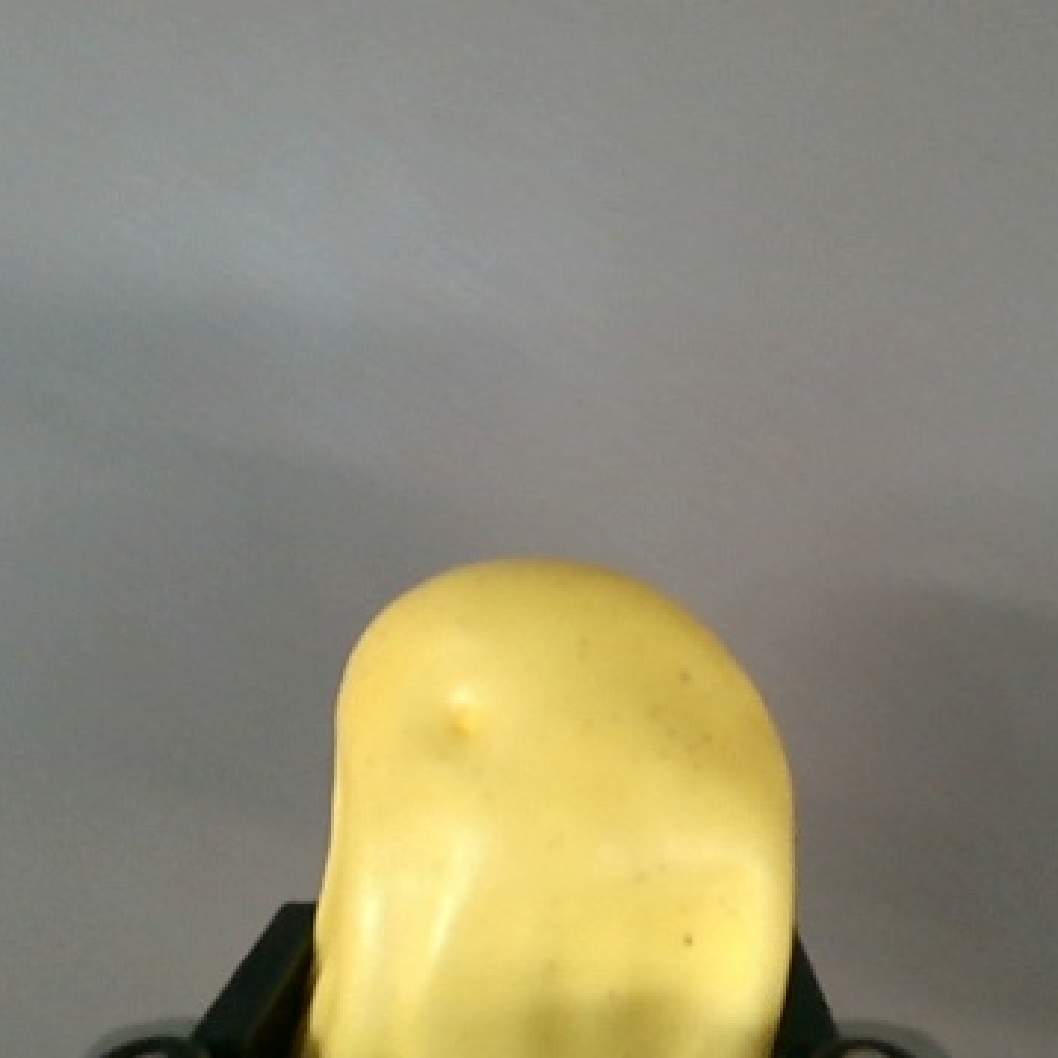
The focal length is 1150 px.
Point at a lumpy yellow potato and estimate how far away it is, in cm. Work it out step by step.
Pixel: (554, 926)
Edges: (321, 903), (787, 957)
Apparent span = √((787 − 321)² + (957 − 903)²) = 469 px
True span ≈ 5.2 cm
Distance from the camera = focal length × true span ÷ apparent span = 1150 × 5.2 ÷ 469 = 12.8 cm
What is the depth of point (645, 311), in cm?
25.6
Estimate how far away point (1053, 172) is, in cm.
23.3
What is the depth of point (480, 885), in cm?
12.1
